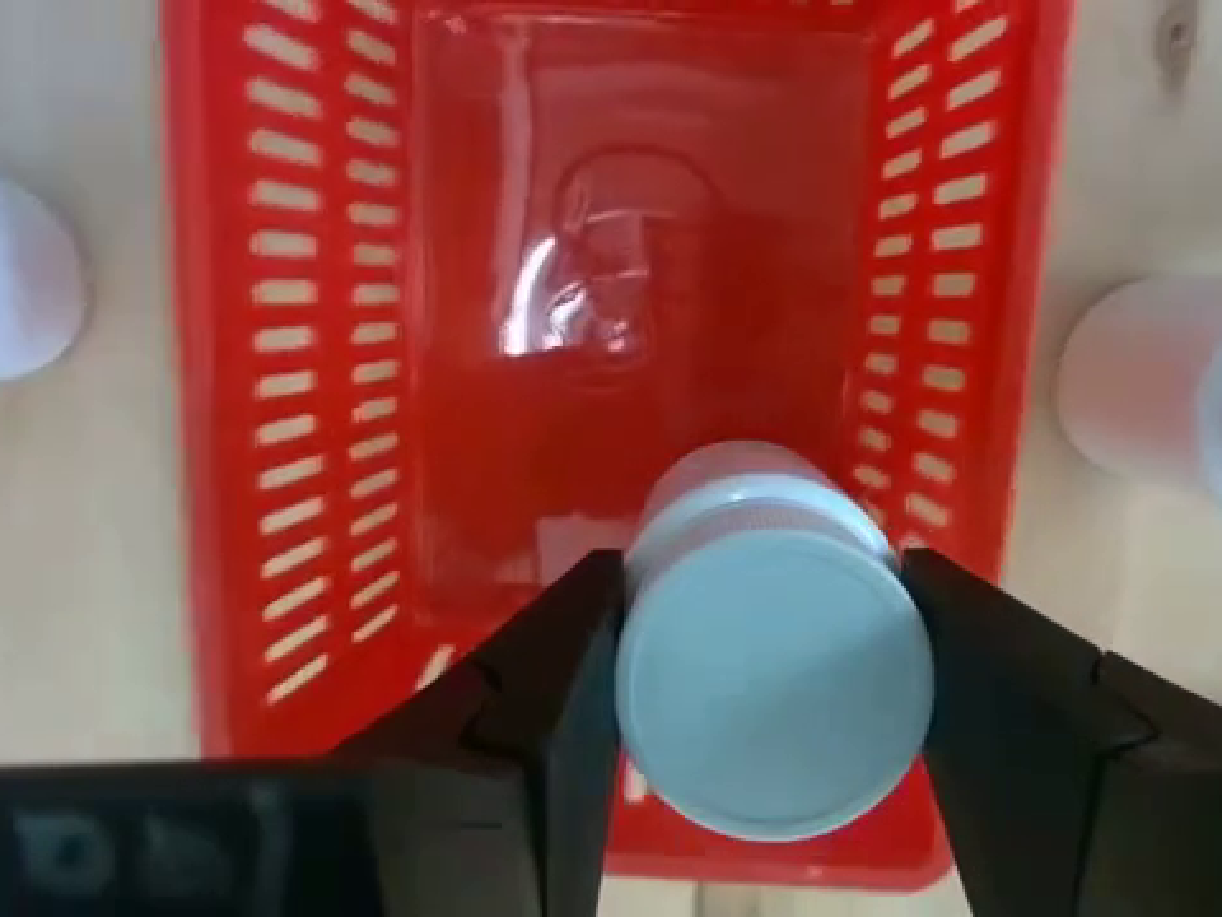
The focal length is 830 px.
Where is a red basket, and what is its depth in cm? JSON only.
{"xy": [589, 238], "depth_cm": 16.3}
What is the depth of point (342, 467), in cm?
14.2
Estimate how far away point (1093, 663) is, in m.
0.074
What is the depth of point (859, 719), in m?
0.091
